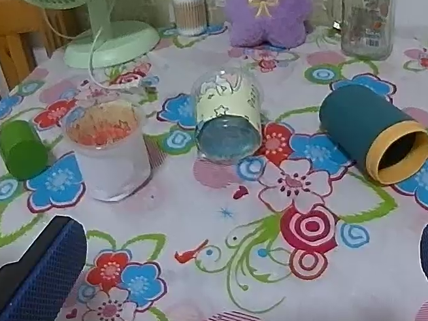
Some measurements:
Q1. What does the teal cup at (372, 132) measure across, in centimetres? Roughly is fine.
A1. 6 cm

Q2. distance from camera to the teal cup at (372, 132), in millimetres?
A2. 338 mm

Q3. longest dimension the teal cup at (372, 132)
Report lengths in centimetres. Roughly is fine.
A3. 12 cm

